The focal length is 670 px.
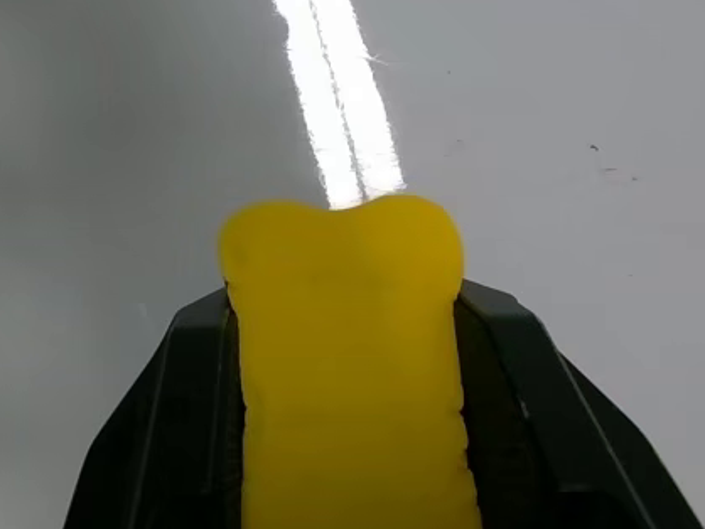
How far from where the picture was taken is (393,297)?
0.083 meters

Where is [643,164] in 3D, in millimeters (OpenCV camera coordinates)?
(54, -19, 131)

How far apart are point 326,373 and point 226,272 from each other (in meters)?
0.018

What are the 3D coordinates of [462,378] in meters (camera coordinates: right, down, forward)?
(0.013, 0.013, 0.080)

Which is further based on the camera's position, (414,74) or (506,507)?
(414,74)

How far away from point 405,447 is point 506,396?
1.3 centimetres

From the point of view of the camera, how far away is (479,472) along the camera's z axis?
0.073 m

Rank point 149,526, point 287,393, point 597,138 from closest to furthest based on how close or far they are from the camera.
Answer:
point 149,526, point 287,393, point 597,138

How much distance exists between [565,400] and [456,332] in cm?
1.7

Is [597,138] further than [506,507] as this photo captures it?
Yes

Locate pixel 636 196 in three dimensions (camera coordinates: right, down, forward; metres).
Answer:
(0.052, -0.013, 0.130)

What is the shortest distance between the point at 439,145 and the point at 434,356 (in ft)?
0.195

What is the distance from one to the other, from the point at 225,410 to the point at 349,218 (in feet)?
0.105

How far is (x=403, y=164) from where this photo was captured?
0.128 m

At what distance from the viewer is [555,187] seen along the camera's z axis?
12.9 cm

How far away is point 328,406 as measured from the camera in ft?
0.251

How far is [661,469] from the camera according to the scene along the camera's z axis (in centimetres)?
6.6

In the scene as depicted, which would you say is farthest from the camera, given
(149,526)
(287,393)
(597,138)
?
(597,138)

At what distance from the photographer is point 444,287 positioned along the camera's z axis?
84 millimetres

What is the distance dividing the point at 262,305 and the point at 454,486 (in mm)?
30

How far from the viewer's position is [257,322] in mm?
80

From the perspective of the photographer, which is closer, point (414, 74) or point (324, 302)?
point (324, 302)

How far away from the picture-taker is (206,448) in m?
0.062
